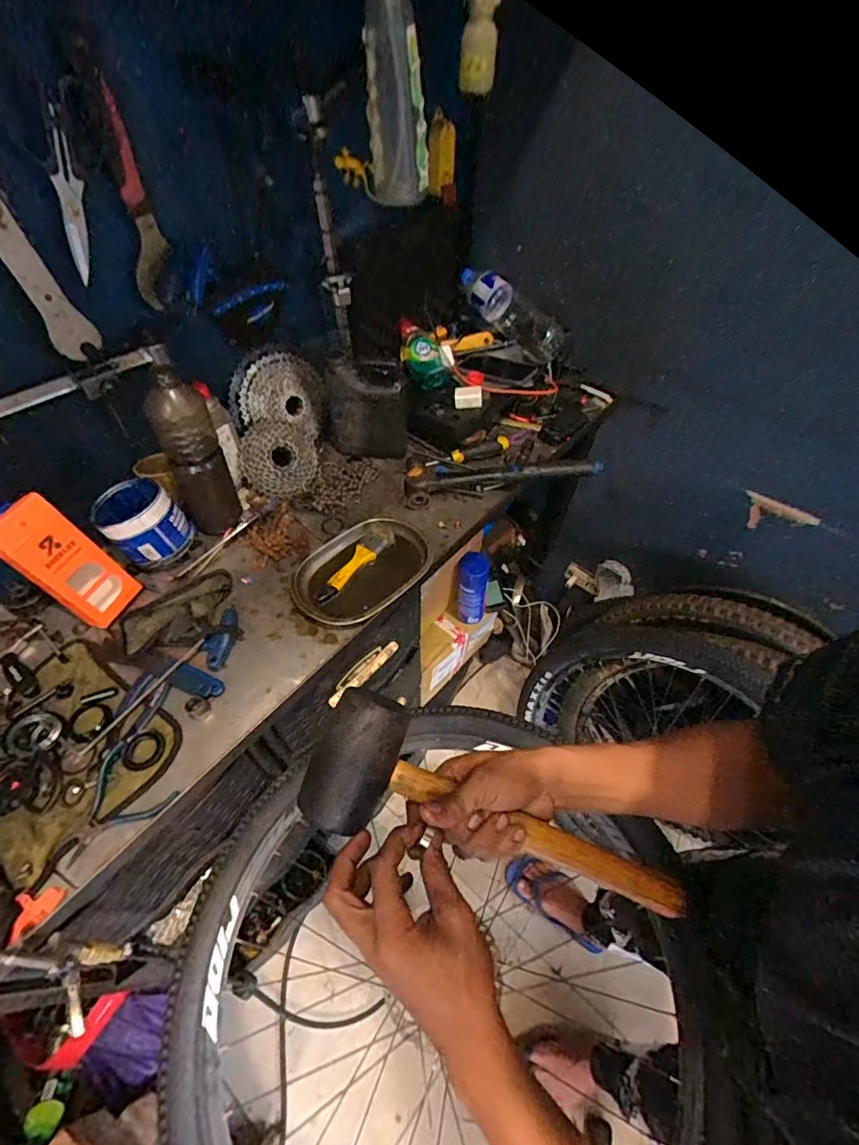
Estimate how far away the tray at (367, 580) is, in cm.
73.5
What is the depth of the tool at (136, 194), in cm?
55.7
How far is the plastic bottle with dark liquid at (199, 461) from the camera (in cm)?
69.5
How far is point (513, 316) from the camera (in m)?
0.964
